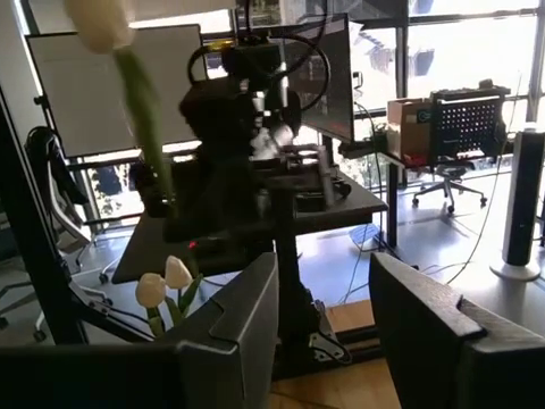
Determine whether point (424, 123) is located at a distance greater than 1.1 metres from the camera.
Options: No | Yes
Yes
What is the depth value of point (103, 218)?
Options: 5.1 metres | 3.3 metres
3.3 metres
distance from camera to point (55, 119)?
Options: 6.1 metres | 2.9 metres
2.9 metres
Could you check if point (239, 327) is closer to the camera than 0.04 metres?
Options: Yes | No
No
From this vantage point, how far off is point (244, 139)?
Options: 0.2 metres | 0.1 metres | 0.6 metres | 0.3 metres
0.3 metres
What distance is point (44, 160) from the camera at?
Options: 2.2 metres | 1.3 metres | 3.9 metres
2.2 metres
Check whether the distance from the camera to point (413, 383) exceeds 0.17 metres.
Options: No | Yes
No
